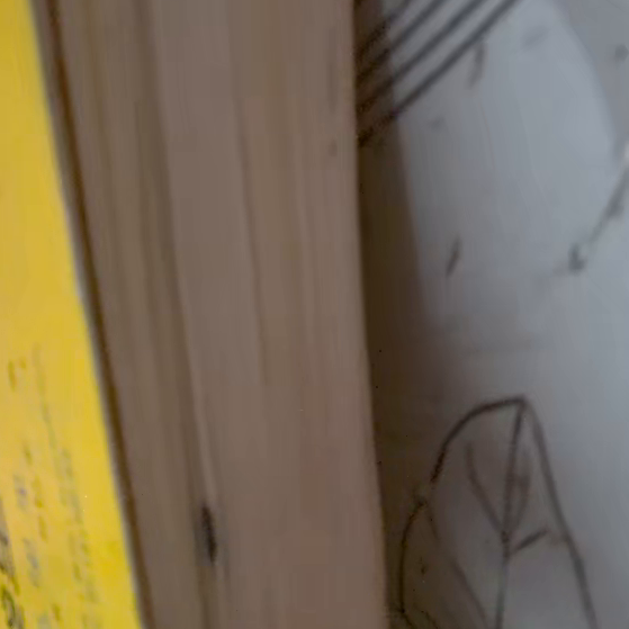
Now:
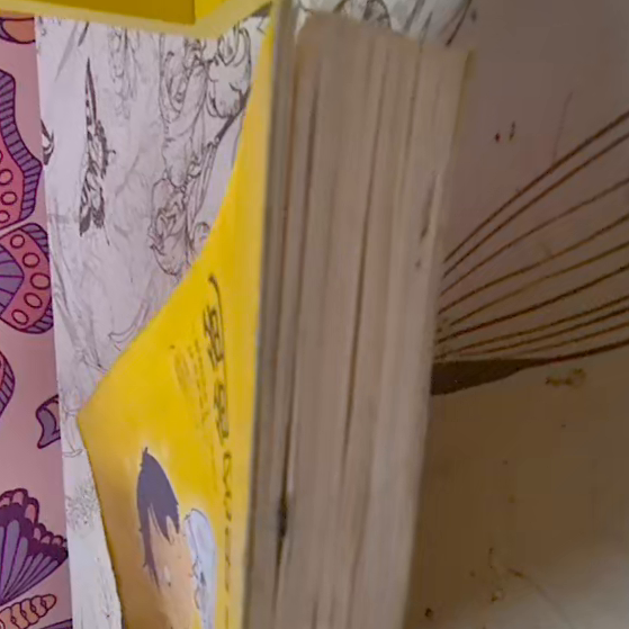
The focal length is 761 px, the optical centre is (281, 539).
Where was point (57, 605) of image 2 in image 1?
out of view
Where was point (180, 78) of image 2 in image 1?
out of view
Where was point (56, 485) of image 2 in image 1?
out of view
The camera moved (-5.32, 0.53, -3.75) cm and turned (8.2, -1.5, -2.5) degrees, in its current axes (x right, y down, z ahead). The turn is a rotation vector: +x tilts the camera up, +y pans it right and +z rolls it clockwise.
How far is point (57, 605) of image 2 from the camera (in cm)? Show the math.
Same point in image 1: out of view, so can't triangulate
Depth by eye ≈ 72.6 cm
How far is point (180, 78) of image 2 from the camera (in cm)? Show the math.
Same point in image 1: out of view, so can't triangulate
Depth by eye ≈ 30.0 cm
